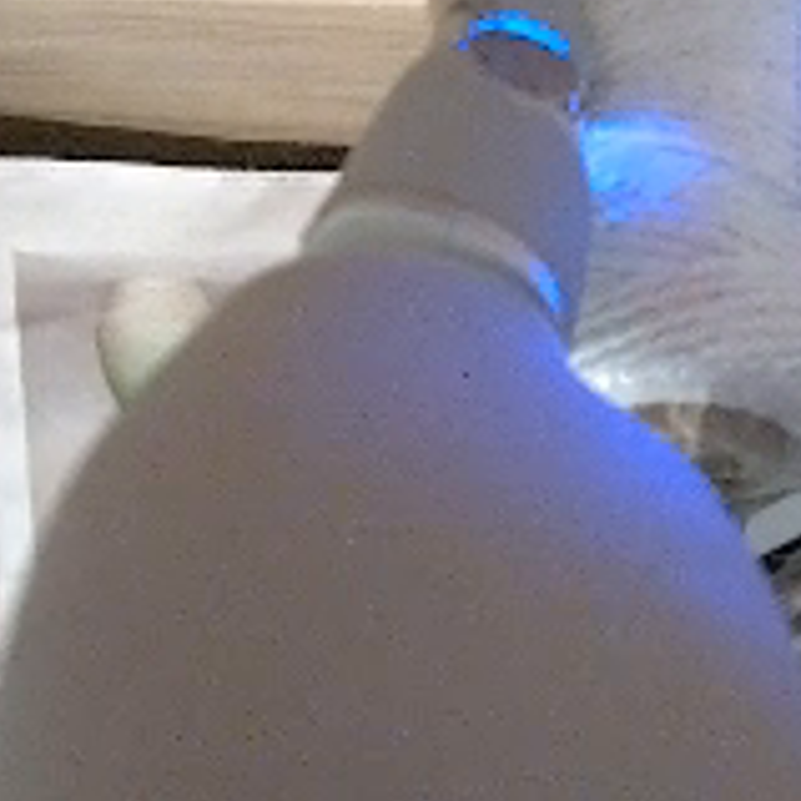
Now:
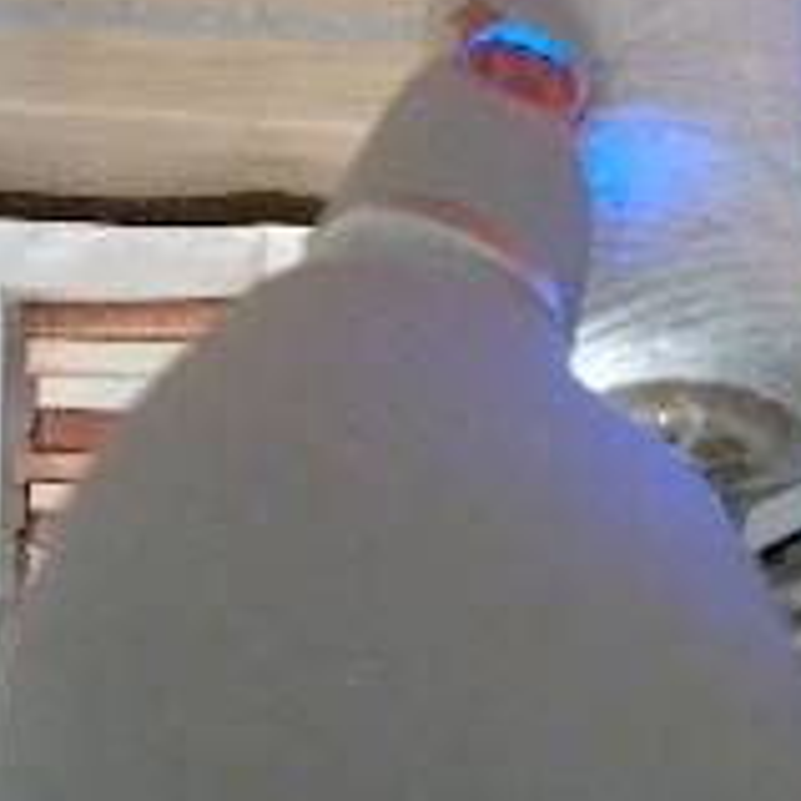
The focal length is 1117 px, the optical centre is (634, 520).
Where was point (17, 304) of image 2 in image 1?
out of view
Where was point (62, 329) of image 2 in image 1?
out of view
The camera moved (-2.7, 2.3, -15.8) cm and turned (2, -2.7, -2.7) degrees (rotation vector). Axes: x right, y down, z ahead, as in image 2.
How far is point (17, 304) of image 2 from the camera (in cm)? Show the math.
In image 1: out of view, so can't triangulate
Estimated depth ~ 62.6 cm
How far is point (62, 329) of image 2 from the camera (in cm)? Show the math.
In image 1: out of view, so can't triangulate
Estimated depth ~ 62.6 cm
